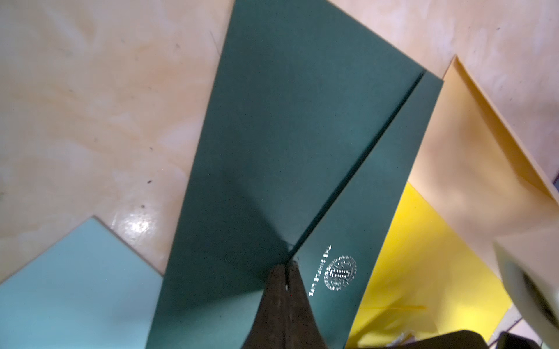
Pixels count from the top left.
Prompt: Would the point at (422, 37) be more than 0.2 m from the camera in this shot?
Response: no

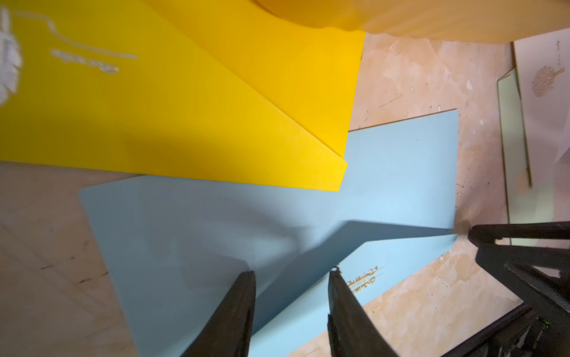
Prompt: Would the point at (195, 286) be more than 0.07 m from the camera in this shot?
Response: yes

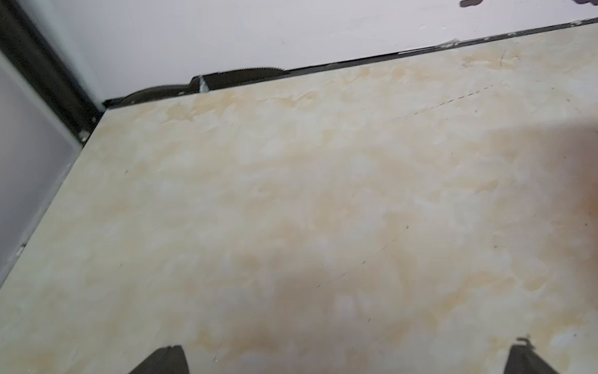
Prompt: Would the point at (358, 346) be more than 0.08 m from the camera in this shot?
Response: yes

